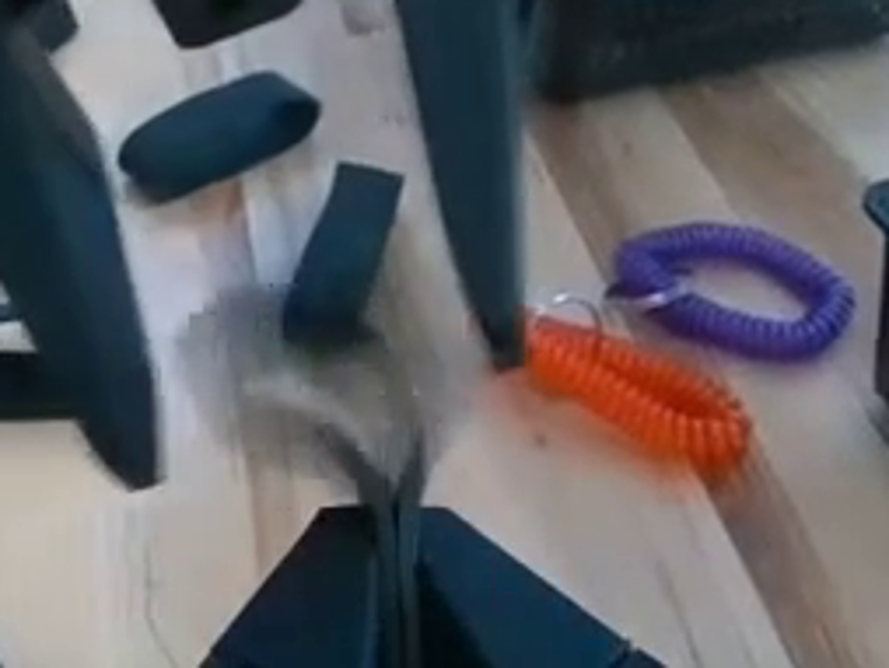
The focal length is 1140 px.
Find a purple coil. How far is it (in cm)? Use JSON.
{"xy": [666, 250], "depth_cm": 29.2}
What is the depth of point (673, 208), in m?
0.313
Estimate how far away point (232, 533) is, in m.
0.243
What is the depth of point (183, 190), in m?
0.323
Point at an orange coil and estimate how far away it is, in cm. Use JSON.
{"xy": [680, 417], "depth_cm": 24.7}
